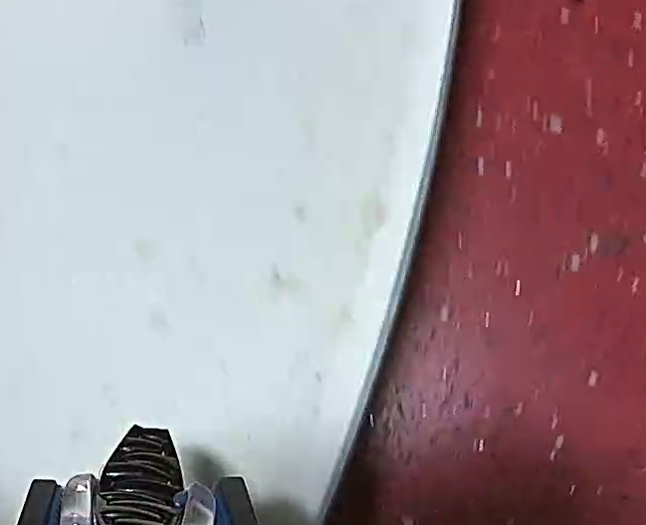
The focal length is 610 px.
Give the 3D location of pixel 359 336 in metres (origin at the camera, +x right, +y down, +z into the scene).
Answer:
(0.010, 0.018, 0.156)

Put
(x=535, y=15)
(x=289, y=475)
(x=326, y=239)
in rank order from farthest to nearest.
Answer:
1. (x=535, y=15)
2. (x=326, y=239)
3. (x=289, y=475)

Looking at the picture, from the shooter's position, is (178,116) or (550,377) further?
(178,116)

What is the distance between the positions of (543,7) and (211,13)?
11.7 centimetres

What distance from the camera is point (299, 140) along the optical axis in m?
0.177

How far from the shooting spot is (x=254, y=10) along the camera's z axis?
0.197 m

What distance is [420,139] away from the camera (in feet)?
0.573

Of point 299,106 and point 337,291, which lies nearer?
point 337,291

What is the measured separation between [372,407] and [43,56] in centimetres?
16.8

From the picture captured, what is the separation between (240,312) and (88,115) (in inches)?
3.44

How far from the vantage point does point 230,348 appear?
6.16 inches

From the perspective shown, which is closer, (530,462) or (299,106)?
(530,462)

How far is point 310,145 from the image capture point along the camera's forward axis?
0.176 m

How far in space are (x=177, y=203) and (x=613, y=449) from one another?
139 millimetres

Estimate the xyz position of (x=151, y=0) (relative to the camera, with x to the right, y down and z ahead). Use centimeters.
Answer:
(-5.6, -9.7, 20.4)

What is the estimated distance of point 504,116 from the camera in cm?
18.0

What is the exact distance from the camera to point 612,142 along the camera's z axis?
17.5 cm

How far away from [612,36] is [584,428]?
0.432 ft

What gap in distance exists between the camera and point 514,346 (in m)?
0.156

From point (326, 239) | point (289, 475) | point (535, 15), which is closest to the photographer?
point (289, 475)

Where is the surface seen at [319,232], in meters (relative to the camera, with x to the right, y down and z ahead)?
(-0.001, -0.008, 0.167)

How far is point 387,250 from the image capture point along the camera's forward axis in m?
0.164

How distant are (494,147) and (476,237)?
3.0cm
